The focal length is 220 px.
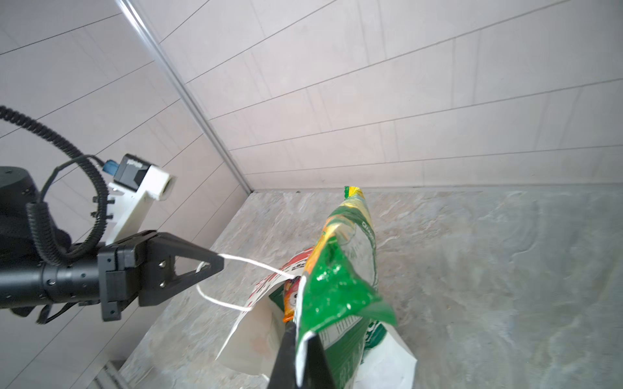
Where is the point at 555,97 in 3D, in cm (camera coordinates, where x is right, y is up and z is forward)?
(46.5, 19.3, 39.9)

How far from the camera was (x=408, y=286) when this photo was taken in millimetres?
458

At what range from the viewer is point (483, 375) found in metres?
0.330

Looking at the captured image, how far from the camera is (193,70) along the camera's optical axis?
72.0 cm

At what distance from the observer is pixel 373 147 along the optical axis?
0.630m

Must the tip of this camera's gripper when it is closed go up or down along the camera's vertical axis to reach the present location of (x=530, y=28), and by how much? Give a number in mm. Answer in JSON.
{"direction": "up", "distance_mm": 327}

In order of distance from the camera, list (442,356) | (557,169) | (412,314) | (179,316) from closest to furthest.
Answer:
(442,356), (412,314), (557,169), (179,316)

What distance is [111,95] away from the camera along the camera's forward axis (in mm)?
648

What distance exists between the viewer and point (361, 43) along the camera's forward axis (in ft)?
1.541

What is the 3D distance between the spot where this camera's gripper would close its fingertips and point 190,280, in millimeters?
220

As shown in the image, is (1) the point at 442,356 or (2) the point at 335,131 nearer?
(1) the point at 442,356

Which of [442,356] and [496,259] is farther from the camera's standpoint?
[496,259]

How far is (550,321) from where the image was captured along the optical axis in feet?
1.110

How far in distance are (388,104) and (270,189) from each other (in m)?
0.579

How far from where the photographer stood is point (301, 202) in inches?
31.52

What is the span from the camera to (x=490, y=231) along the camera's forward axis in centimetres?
46.2

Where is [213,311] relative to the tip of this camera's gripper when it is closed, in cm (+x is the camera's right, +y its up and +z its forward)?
(-24.9, -22.4, 53.8)

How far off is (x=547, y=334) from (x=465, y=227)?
0.211 meters

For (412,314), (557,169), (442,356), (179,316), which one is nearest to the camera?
(442,356)

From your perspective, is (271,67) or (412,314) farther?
(271,67)

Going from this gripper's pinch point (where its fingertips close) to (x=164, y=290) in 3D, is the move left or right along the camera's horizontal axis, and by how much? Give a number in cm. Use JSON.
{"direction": "left", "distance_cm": 15.6}

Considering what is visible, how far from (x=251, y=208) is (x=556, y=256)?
85.2 cm

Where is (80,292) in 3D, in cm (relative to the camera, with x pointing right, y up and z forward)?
(-22.2, -7.8, 21.9)

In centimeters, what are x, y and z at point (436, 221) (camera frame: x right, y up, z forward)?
(33.1, -2.7, 53.0)

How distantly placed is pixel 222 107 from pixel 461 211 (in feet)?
2.605

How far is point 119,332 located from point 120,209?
699 mm

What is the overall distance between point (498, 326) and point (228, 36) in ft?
2.754
